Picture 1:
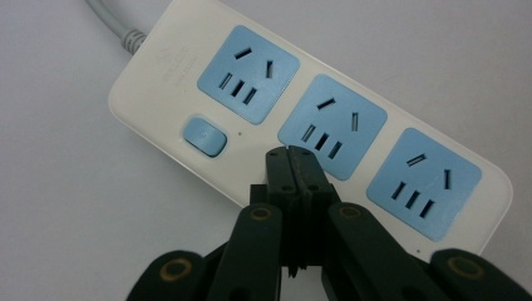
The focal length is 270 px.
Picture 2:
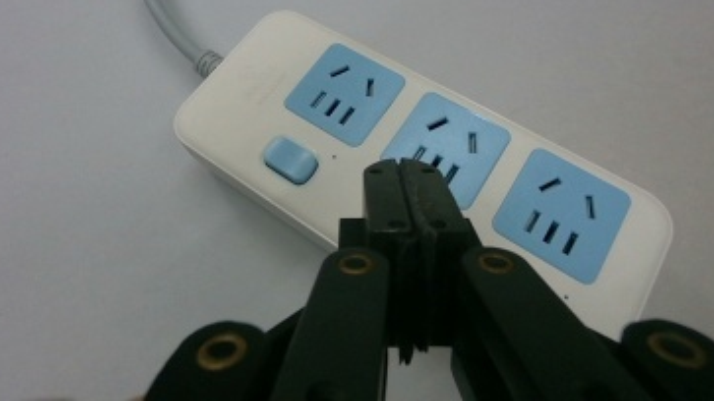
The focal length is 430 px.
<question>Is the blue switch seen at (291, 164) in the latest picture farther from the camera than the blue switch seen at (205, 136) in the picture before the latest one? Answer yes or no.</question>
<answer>Yes</answer>
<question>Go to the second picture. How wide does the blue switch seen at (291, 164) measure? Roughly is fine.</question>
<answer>1 cm</answer>
